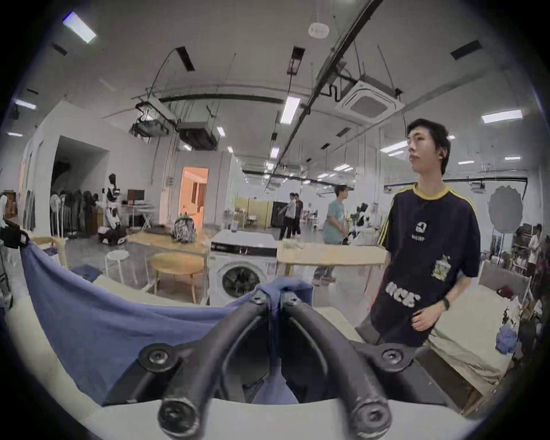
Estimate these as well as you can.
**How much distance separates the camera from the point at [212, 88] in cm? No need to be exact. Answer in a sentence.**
From the lens, the point at [212, 88] is about 306 cm away.

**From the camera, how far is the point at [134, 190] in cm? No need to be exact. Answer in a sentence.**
The photo places the point at [134, 190] at a depth of 385 cm.

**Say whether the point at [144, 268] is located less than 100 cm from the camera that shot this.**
Nope

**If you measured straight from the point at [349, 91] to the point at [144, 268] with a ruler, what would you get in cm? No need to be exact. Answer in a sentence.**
The distance separating the point at [349, 91] and the point at [144, 268] is roughly 452 cm.

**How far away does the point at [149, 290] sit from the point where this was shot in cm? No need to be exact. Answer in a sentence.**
From the viewpoint of this photo, the point at [149, 290] is 144 cm away.

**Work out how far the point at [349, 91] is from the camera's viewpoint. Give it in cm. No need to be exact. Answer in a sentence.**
From the lens, the point at [349, 91] is about 198 cm away.

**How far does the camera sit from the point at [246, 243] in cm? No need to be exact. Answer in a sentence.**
Measured from the camera, the point at [246, 243] is 137 cm away.

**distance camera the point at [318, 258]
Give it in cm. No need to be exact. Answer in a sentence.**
The point at [318, 258] has a depth from the camera of 153 cm.

